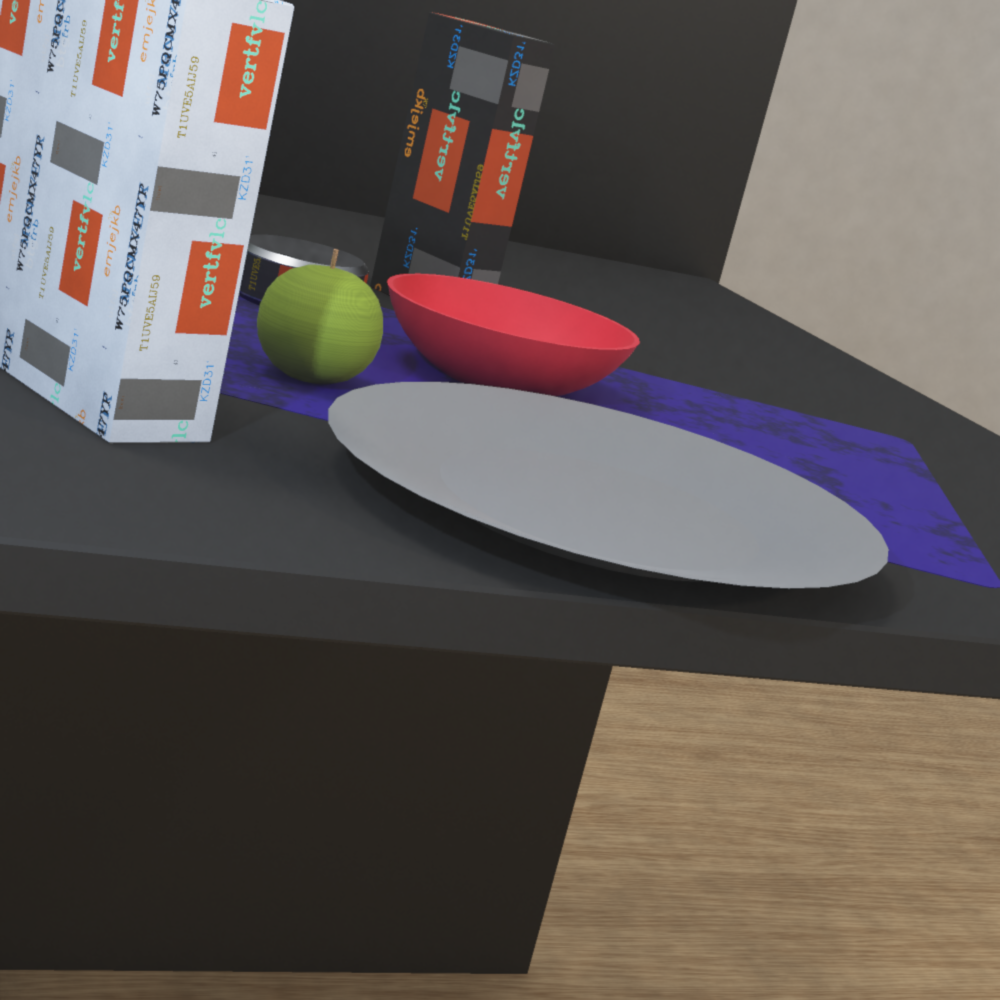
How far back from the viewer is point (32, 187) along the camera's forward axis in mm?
758

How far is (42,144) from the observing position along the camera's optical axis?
2.463ft

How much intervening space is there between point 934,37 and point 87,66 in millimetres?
4007

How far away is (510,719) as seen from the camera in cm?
178.3

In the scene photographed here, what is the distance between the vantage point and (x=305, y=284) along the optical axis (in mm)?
868

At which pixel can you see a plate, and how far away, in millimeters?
(607, 486), 826 millimeters

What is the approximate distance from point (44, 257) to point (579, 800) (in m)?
1.727

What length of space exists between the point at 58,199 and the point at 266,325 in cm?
15.8

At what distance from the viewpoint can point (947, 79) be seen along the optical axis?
173.22 inches

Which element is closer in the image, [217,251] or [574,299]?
[217,251]

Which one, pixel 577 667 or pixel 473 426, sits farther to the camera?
pixel 577 667

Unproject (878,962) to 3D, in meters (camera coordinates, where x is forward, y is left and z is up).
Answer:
(2.128, -0.482, -0.589)

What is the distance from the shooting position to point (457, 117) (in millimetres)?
1126

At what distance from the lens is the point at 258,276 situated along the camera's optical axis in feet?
3.430

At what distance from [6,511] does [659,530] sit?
0.302 metres

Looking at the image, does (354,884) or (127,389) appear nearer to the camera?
(127,389)

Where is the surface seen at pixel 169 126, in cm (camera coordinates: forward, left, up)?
(68.0, 13.5, 15.2)

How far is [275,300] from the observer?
87.1 cm
